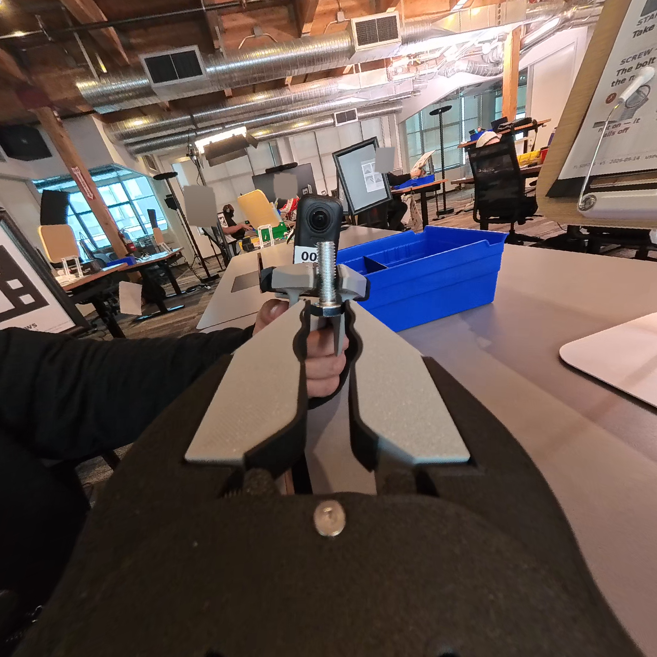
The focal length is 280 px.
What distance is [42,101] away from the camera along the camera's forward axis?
352.4 centimetres

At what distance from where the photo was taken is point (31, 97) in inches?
137.10

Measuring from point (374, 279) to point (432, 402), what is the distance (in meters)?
0.29

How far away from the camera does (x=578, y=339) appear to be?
0.981 ft

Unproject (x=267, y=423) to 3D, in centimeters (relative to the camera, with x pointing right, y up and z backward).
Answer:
(-1.6, -2.5, -7.1)

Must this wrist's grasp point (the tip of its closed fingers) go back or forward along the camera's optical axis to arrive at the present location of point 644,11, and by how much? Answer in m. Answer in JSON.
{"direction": "forward", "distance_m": 0.051}

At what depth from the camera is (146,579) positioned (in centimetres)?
4.3

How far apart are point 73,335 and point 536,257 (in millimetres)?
1091

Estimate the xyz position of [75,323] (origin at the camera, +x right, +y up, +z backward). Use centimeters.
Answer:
(-66.1, 1.3, -72.0)

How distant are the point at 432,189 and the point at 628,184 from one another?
15.412 ft

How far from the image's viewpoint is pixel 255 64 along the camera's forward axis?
362.2 centimetres

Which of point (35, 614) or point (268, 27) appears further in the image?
point (268, 27)

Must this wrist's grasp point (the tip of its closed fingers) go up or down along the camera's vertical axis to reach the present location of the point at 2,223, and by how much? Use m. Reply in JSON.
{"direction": "up", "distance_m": 0.223}

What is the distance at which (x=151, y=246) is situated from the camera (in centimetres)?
466.5

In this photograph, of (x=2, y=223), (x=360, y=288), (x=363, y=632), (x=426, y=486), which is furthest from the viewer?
(x=2, y=223)

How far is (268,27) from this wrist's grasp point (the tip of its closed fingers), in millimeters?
5470

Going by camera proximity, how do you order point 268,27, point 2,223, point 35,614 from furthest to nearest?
point 268,27
point 2,223
point 35,614

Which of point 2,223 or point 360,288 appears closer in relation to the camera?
point 360,288

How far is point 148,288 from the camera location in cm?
412.5

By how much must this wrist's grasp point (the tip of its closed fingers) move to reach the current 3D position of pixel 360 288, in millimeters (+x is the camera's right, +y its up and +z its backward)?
(20, 10, -18)

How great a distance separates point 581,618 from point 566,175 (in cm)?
32.6

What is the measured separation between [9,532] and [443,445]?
379 mm

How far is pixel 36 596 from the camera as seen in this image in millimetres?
234

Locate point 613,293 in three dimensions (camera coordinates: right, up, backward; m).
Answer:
(0.381, 0.047, -0.369)

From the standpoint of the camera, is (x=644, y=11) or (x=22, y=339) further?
(x=22, y=339)

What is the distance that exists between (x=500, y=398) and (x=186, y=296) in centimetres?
506.9

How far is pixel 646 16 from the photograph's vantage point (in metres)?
0.20
